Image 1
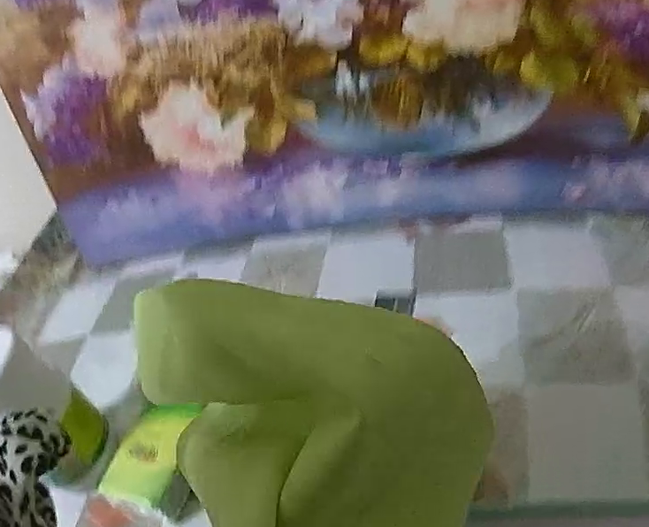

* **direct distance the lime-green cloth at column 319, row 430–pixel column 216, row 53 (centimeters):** 32
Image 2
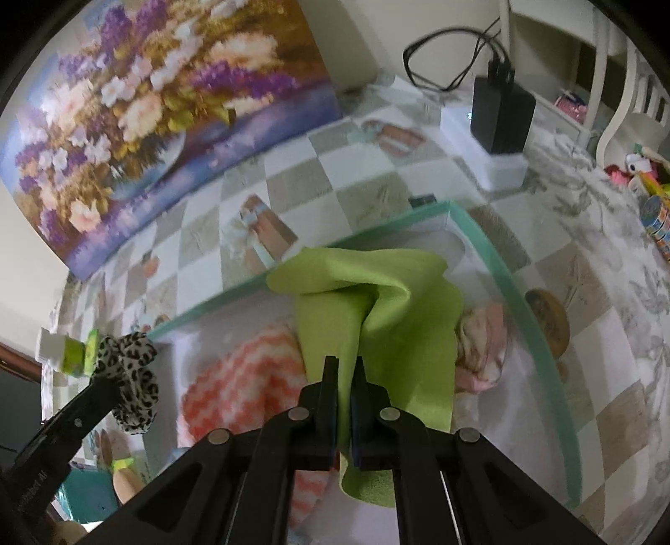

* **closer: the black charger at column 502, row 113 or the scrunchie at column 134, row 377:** scrunchie
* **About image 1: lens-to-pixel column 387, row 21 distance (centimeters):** 33
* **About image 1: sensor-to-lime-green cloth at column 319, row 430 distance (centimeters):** 11
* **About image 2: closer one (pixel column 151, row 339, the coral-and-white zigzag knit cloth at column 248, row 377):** coral-and-white zigzag knit cloth at column 248, row 377
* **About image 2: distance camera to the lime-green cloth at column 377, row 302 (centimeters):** 12
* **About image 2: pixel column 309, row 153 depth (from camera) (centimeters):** 26
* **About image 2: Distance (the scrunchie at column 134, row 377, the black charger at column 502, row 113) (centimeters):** 30
